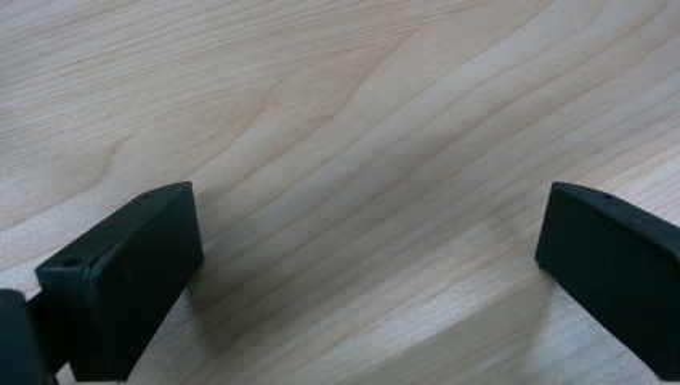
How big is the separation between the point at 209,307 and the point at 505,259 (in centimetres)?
9.6

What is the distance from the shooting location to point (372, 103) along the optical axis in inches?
5.50

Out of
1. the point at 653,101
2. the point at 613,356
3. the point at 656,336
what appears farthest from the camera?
the point at 653,101

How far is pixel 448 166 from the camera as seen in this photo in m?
0.128

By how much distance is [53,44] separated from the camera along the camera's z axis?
0.151 meters

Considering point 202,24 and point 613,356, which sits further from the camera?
point 202,24

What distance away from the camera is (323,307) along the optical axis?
0.108 metres

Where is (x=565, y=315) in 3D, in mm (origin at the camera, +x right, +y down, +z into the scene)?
(70, 38, 107)

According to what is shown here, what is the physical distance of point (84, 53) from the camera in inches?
5.85

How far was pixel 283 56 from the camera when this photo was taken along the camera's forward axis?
0.489ft

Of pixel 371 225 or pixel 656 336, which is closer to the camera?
pixel 656 336

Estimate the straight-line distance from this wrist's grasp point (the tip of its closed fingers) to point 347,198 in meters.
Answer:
0.014

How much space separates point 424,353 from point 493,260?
38 millimetres

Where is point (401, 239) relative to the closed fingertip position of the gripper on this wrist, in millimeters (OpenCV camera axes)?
(11, 14, 5)

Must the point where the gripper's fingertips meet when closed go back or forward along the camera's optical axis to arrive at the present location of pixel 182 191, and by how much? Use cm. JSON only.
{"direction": "back", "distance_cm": 2.7}

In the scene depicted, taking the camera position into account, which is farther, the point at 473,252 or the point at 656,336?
the point at 473,252

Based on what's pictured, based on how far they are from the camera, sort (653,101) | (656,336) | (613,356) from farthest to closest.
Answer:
(653,101), (613,356), (656,336)

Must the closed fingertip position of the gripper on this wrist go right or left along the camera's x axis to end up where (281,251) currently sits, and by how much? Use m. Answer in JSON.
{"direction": "left", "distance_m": 0.029}

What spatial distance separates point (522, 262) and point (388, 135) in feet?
0.210

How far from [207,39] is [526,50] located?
14.0 centimetres

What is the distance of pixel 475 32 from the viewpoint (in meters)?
0.156

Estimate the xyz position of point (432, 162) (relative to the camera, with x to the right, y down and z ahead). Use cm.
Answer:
(3.4, -1.1, 12.9)

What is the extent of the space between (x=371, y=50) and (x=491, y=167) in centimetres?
7.2

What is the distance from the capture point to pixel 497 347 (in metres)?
0.103

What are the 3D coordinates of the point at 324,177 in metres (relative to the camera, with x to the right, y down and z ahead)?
(-0.006, -0.006, 0.126)

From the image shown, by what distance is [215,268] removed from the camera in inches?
4.44
